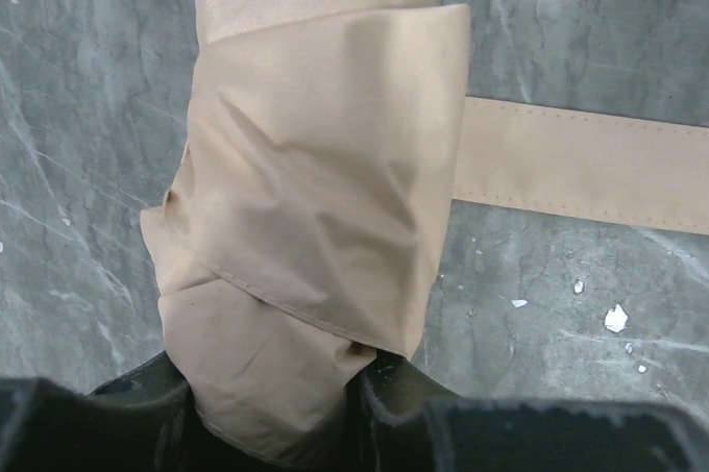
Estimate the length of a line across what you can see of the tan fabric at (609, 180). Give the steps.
True size: about 3.0 cm
Edge pixels: (604, 221), (617, 117)
Size in the image = sqrt((617 - 604)^2 + (221 - 117)^2) = 105 px
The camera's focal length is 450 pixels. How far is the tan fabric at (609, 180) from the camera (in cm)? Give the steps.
Distance from the camera = focal length * true size / size in the image = 450 * 3.0 / 105 = 12.9 cm
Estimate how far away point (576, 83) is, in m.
0.126
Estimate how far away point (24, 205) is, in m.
0.174
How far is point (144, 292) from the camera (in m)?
0.172
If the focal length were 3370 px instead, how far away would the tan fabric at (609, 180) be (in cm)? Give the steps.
Distance from the camera = focal length * true size / size in the image = 3370 * 3.0 / 105 = 96.3 cm
